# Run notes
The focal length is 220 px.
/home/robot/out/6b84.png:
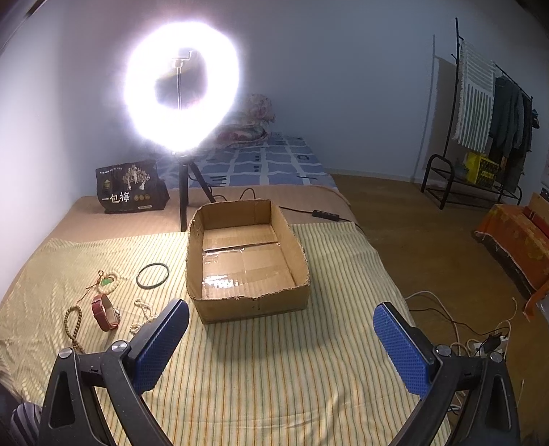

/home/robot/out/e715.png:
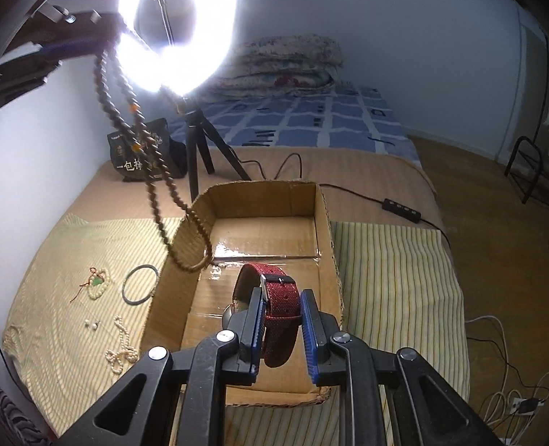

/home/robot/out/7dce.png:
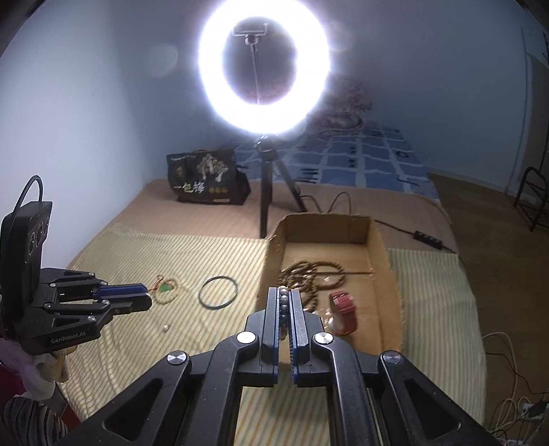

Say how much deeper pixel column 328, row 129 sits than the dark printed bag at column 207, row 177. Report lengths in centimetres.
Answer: About 51.2 cm
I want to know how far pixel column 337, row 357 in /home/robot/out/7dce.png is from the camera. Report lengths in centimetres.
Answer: About 6.6 cm
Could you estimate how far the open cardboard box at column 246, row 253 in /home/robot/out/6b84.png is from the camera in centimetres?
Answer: About 42.9 cm
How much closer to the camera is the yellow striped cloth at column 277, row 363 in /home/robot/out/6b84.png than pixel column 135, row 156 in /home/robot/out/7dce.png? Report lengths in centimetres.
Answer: 43.7 cm
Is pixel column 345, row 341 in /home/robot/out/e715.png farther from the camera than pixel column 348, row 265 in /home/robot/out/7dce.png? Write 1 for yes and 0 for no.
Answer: 0
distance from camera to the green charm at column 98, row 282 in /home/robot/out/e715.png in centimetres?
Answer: About 28.9 cm
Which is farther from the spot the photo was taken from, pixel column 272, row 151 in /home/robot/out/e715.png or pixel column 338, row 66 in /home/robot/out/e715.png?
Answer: Pixel column 338, row 66 in /home/robot/out/e715.png
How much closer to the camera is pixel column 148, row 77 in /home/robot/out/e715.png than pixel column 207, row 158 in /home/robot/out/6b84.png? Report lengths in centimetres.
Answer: 79.3 cm
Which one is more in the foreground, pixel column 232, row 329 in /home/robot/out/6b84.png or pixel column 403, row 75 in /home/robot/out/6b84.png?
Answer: Pixel column 232, row 329 in /home/robot/out/6b84.png
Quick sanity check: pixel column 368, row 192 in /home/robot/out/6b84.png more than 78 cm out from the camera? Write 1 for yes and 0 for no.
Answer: 1
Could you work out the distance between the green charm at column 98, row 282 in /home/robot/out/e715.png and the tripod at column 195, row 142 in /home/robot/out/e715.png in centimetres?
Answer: About 29.8 cm
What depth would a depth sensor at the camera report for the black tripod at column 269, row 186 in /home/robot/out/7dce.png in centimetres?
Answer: About 45.0 cm
